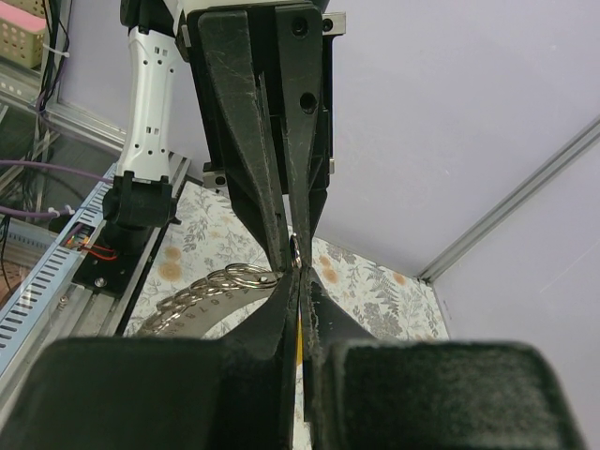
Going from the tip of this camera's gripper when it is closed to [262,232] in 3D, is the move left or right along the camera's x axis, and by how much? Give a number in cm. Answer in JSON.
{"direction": "left", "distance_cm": 2.0}

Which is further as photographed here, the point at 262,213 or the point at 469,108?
the point at 469,108

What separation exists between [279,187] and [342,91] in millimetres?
635

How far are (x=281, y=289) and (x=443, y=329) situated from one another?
0.90 m

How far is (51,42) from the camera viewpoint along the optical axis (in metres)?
0.65

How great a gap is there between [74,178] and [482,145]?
828 mm

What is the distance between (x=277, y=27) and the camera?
0.521ft

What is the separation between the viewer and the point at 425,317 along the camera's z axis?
2.957 feet

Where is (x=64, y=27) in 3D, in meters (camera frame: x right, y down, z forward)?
(-0.423, -0.357, 0.642)

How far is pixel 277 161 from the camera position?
170 mm

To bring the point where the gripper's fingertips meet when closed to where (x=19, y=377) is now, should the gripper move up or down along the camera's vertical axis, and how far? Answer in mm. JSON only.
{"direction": "down", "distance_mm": 146}

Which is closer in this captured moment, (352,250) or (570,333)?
(570,333)

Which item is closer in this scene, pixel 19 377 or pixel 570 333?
pixel 19 377

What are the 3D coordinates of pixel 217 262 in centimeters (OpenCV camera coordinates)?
(-15.7, 6.2, 67.1)

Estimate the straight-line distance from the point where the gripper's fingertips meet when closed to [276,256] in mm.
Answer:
15

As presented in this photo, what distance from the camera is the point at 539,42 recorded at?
0.68 meters

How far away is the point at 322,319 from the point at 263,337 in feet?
0.06

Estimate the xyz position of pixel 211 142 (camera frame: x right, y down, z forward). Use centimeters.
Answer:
(-5.2, -4.9, 20.9)

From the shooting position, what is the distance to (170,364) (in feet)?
0.11

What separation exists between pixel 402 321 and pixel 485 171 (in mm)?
400

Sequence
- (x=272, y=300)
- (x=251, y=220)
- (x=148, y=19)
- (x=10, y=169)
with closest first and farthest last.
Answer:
(x=272, y=300) < (x=251, y=220) < (x=148, y=19) < (x=10, y=169)

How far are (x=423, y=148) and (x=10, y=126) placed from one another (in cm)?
80.9

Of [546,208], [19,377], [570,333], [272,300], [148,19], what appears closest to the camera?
[272,300]

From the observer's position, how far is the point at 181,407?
0.100 feet

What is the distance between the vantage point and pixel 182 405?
1.21 inches

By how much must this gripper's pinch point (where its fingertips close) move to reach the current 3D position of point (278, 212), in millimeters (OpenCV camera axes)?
(-10, -26, 11)

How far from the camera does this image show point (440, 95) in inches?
29.25
